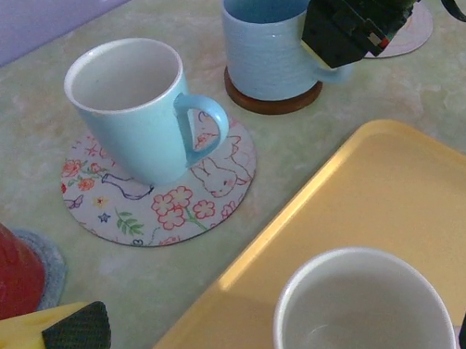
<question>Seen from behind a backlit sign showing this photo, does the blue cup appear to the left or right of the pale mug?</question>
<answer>left</answer>
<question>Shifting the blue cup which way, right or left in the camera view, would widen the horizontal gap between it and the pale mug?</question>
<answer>right</answer>
